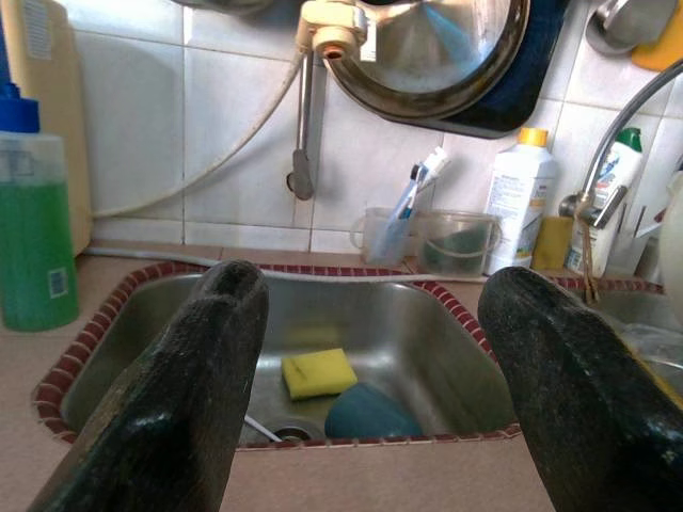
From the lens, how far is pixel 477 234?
1.941 feet

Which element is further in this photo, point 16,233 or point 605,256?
point 605,256

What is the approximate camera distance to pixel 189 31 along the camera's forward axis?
547 millimetres

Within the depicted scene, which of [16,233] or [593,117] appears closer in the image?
[16,233]

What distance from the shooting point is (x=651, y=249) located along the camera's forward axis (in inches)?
28.92

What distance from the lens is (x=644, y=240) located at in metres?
0.731

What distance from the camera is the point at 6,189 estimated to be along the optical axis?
0.336 metres

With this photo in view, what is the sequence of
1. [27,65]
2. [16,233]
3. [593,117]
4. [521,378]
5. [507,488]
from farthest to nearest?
[593,117], [27,65], [16,233], [507,488], [521,378]

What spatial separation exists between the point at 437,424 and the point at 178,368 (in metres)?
0.520

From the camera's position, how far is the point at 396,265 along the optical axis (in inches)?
25.37

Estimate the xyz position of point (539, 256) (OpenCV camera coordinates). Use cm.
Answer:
(32.2, 0.6, 71.5)

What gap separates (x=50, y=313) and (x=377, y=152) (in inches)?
17.81

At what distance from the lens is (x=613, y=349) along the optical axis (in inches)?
2.62

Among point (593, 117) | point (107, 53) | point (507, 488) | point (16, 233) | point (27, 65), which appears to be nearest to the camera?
point (507, 488)

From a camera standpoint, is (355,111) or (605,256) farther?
(605,256)

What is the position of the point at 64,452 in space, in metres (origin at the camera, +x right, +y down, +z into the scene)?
(-0.171, 0.122, 0.260)

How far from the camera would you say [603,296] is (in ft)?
2.306

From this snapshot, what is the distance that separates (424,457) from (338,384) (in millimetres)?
296

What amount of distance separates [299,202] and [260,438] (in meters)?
0.328

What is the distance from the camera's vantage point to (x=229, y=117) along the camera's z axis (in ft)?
1.920

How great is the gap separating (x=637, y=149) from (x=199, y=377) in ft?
2.553

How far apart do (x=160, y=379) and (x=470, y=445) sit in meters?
0.300

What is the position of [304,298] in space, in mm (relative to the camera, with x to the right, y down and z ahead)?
(-57, 62, 597)
